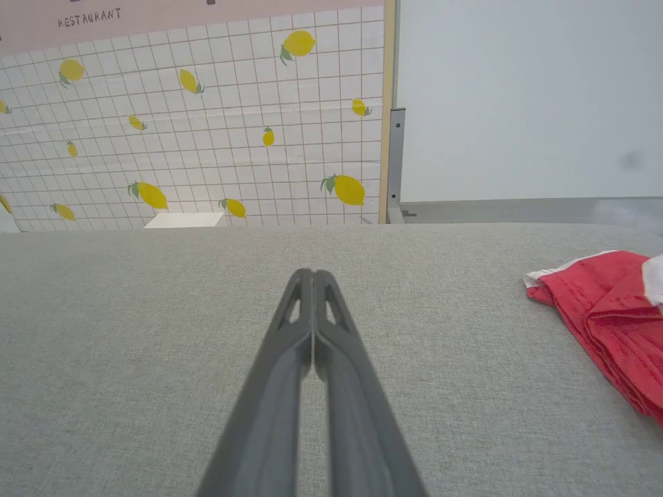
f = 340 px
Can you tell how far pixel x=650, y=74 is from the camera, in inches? 36.2 inches
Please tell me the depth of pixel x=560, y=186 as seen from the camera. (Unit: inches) 43.2 inches
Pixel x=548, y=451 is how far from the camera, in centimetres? 20.3 centimetres
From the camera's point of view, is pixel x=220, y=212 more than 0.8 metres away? yes
